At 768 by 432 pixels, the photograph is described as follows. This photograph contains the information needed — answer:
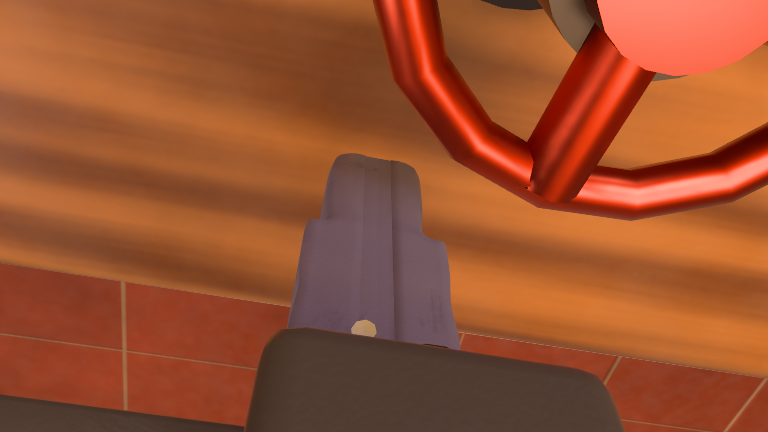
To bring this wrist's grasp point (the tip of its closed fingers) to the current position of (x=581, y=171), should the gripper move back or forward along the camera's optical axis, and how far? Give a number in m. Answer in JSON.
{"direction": "back", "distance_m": 0.023}

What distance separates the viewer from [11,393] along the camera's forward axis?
1.511 metres

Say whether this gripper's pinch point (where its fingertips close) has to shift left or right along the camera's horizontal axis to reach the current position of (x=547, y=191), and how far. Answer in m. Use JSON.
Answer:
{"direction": "right", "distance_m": 0.039}

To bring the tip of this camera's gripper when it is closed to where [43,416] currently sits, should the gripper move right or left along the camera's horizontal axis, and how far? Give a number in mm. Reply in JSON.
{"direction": "left", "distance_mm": 31}

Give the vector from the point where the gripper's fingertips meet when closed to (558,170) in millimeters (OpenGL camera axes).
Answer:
(40, 7, 24)

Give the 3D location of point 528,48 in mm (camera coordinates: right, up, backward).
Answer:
(58, 67, -261)

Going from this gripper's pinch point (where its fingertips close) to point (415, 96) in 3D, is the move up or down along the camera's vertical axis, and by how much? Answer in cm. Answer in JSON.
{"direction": "up", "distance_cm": 2.1}

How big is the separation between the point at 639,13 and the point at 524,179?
0.131 feet

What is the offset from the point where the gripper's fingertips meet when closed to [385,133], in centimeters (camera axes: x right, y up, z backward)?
(0.5, 3.3, -12.4)

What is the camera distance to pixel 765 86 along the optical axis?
10.65 inches

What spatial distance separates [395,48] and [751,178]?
0.080m

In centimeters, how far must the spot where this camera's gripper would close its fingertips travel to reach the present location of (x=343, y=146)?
13.1

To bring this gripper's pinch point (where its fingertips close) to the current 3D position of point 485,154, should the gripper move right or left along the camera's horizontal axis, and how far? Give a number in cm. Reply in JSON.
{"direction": "right", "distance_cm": 2.5}

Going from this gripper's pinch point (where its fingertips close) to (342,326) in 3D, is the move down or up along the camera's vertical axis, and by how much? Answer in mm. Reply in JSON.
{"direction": "down", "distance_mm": 20}

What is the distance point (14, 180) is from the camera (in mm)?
294

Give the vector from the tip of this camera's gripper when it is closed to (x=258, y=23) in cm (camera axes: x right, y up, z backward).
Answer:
(-4.5, 7.3, -9.7)

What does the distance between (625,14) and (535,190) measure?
0.040m

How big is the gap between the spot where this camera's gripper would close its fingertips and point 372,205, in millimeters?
25

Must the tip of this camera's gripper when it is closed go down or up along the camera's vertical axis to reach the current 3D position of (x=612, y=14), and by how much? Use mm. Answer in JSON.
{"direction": "up", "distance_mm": 32}

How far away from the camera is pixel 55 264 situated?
1.060 ft
